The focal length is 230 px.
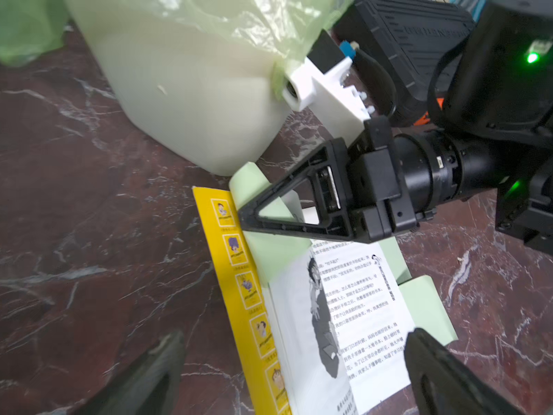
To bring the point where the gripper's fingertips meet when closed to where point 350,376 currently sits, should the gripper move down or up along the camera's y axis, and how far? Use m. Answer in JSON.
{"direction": "down", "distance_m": 0.115}

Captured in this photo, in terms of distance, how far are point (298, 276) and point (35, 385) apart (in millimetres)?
229

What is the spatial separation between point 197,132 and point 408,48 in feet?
1.336

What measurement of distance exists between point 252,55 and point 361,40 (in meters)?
0.384

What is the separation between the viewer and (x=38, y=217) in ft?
0.816

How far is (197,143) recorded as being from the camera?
25.3 centimetres

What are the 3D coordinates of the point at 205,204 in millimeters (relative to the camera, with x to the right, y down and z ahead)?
(-50, -2, 171)

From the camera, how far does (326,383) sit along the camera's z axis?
151 millimetres

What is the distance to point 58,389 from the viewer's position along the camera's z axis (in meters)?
0.204

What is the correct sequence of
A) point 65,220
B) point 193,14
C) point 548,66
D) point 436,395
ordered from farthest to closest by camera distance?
point 65,220 > point 193,14 > point 548,66 > point 436,395

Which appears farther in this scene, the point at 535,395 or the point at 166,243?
the point at 535,395

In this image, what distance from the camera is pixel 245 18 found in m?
0.139

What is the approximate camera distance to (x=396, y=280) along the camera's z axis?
302 mm

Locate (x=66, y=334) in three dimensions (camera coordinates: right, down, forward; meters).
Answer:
(-0.182, 0.103, 0.218)

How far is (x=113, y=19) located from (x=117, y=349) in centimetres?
24.4

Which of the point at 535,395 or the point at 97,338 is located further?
the point at 535,395

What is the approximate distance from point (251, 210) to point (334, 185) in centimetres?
6.1

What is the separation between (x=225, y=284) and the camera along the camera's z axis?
0.160m

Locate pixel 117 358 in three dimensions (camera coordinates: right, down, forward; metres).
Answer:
(-0.140, 0.125, 0.218)

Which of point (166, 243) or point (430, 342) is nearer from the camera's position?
point (430, 342)

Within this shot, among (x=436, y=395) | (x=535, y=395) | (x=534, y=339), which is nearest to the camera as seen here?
(x=436, y=395)

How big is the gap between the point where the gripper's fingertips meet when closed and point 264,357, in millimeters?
59

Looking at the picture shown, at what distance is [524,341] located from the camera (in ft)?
1.021

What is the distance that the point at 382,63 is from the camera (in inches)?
15.61

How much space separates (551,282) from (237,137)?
56.8 centimetres

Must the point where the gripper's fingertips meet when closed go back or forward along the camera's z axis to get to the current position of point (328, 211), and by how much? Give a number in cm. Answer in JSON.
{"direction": "forward", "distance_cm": 6.5}

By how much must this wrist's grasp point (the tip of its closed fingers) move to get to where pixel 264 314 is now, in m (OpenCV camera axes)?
(-0.015, 0.015, 0.057)
